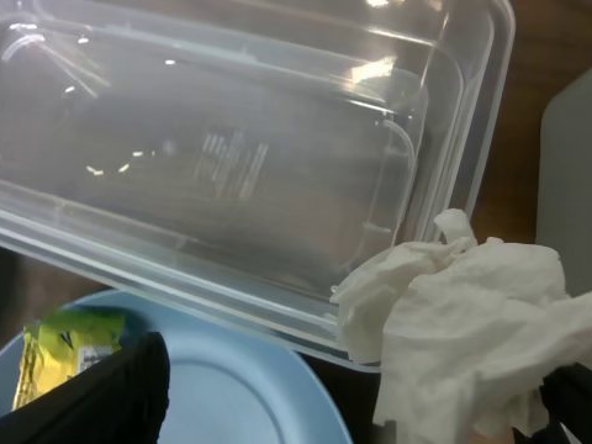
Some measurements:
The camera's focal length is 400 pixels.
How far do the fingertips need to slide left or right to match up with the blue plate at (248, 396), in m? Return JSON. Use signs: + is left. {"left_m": 0.042}
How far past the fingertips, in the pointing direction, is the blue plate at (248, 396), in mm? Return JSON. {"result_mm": 86}
